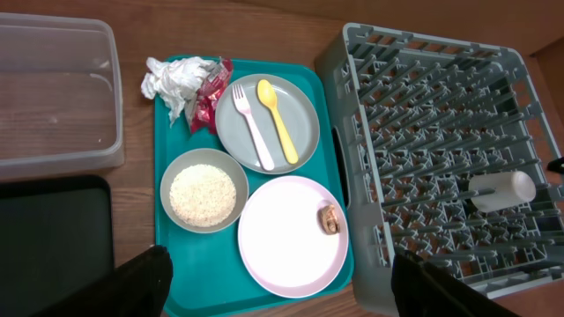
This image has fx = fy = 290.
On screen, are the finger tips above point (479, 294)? Yes
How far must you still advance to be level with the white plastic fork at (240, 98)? Approximately 42.2 cm
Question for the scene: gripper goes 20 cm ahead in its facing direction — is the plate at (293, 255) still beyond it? Yes
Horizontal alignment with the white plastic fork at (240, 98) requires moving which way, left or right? Left
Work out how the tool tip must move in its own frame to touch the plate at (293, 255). Right 1.6 cm, down 26.7 cm and forward 27.1 cm
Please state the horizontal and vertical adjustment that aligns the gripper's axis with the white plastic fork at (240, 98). Left 7.4 cm and down 5.2 cm
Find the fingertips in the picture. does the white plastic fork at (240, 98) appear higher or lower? Higher
